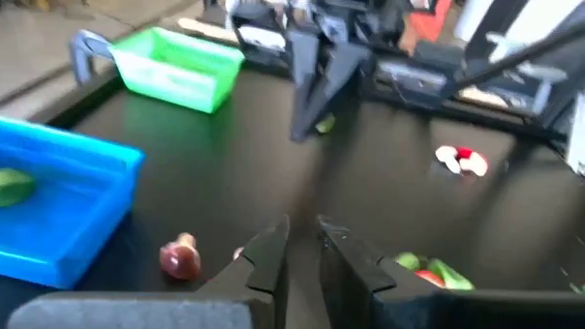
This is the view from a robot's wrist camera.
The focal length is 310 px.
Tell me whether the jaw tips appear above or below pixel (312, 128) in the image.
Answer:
Below.
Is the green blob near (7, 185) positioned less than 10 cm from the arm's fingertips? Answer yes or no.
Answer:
No.
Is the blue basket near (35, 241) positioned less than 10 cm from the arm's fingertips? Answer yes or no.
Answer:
No.
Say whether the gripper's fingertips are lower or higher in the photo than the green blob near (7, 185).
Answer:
Lower.
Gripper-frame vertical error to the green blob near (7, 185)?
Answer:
Down 3.5 cm.
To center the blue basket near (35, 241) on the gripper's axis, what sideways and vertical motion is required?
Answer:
Left 19.4 cm, then down 7.2 cm.
